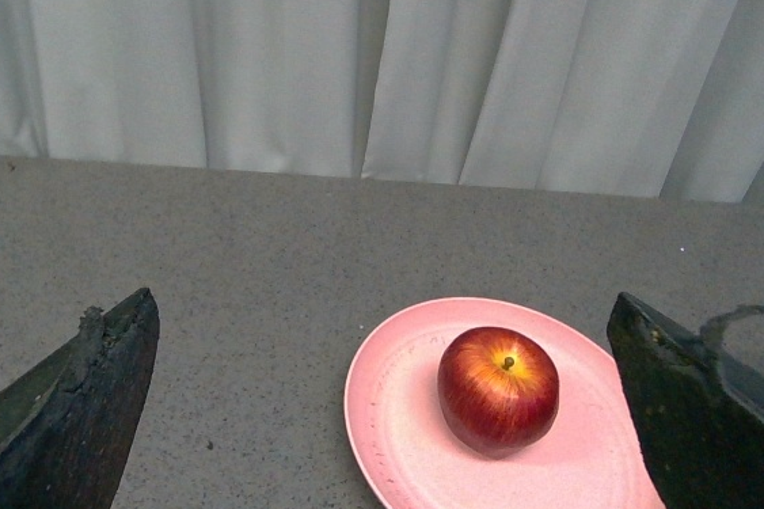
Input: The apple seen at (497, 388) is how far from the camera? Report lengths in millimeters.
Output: It's about 342 millimeters away.
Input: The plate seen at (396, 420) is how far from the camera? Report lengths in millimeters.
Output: It's about 393 millimeters away.
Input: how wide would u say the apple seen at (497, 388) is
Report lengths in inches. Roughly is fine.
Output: Around 3 inches across.
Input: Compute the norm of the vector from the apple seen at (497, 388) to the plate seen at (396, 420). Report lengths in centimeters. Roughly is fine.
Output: ~9 centimeters
